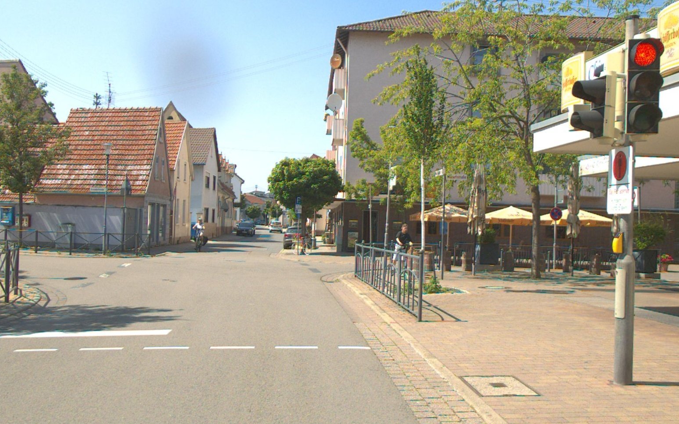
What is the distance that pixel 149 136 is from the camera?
3925 centimetres

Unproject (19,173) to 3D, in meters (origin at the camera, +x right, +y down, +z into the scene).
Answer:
(-14.83, -1.69, 32.28)

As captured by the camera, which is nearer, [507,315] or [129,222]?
[507,315]

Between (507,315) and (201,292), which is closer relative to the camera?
(507,315)

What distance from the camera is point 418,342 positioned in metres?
8.74

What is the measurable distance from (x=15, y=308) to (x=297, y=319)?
17.5 feet

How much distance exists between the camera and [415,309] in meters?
11.3

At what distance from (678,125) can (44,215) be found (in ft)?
99.4

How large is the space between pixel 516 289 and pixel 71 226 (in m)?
23.9

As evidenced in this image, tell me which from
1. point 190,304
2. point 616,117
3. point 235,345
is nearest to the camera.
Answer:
point 616,117

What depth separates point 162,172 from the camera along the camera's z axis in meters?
41.1

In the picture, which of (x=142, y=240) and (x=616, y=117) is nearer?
(x=616, y=117)

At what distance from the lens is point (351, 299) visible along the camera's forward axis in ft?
48.2

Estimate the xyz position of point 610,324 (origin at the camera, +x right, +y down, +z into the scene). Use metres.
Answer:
(3.86, 1.54, 10.22)

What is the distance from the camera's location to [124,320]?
36.0 ft

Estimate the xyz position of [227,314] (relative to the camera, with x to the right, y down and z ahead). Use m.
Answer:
(-1.83, 1.61, 11.50)

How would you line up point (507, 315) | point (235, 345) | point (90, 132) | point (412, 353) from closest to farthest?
1. point (412, 353)
2. point (235, 345)
3. point (507, 315)
4. point (90, 132)

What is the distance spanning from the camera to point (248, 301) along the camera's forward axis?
1391cm

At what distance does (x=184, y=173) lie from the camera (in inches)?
1882

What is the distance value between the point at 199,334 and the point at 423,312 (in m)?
4.00

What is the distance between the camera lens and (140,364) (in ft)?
23.8

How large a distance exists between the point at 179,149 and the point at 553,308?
36.2 metres

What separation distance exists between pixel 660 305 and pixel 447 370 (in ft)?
24.1
